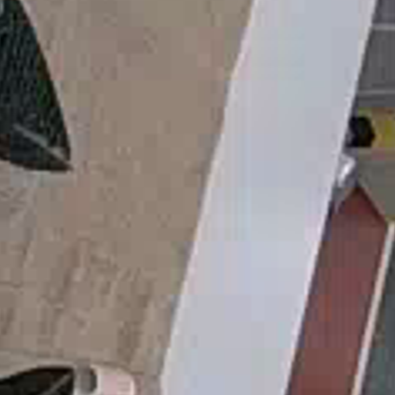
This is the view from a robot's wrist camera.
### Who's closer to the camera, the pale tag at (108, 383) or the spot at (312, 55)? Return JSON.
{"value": "pale tag at (108, 383)"}

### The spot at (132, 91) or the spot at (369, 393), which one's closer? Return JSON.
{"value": "spot at (132, 91)"}

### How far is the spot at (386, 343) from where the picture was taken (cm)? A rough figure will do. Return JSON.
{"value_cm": 341}

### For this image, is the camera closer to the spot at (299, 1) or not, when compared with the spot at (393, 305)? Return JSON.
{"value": true}

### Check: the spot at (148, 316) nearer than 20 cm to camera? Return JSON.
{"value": false}

